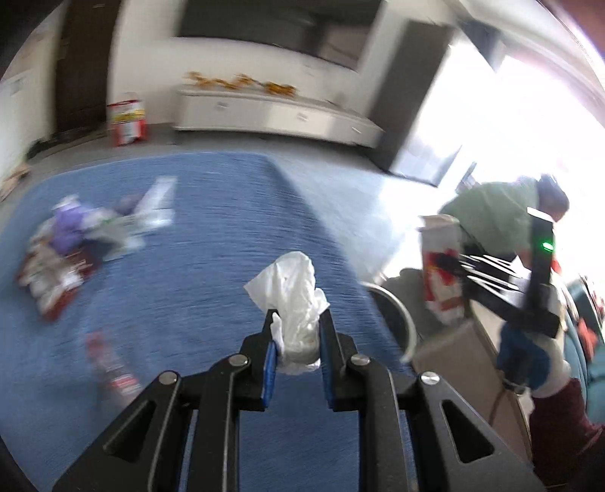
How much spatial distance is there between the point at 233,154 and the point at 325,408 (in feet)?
1.489

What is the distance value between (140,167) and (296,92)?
180.3 cm

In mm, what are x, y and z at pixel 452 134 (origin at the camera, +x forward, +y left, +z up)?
(1778, -1582, 1252)

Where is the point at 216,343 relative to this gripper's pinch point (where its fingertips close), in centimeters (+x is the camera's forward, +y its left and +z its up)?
(6.2, 7.6, -4.7)

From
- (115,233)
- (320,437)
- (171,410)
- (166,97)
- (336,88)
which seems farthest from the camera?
(336,88)

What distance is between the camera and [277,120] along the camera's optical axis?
152.4 cm

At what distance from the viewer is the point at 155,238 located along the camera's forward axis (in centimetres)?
24.7

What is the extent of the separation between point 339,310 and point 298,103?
1703 millimetres

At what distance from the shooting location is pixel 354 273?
11.87 inches

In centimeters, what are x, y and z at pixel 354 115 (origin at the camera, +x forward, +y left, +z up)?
(176.9, -49.6, 124.8)

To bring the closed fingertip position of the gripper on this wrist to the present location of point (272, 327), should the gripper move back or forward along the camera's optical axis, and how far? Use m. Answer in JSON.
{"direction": "back", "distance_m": 0.031}

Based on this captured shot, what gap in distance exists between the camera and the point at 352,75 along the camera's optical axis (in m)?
1.625

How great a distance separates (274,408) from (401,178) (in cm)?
234.7

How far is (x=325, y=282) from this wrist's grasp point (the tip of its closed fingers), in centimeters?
15.0

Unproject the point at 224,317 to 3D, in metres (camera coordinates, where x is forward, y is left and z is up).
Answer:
(0.213, 0.073, -0.061)

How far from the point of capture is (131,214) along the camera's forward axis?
0.257m

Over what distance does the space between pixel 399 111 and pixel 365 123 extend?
358mm

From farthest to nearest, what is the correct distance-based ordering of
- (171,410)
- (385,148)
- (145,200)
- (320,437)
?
(385,148) > (145,200) > (320,437) > (171,410)

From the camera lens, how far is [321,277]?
0.919 ft

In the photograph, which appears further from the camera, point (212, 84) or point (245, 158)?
point (212, 84)

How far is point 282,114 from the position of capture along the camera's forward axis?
1.497 m

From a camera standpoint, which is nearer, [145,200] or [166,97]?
[145,200]

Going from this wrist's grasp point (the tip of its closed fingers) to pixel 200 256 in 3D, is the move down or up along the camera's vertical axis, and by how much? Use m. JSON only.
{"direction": "up", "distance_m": 0.033}

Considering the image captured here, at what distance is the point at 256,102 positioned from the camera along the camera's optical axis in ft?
4.423

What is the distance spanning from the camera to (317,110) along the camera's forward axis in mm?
1558

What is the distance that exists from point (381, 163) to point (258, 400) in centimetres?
229.5

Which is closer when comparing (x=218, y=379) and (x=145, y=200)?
(x=218, y=379)
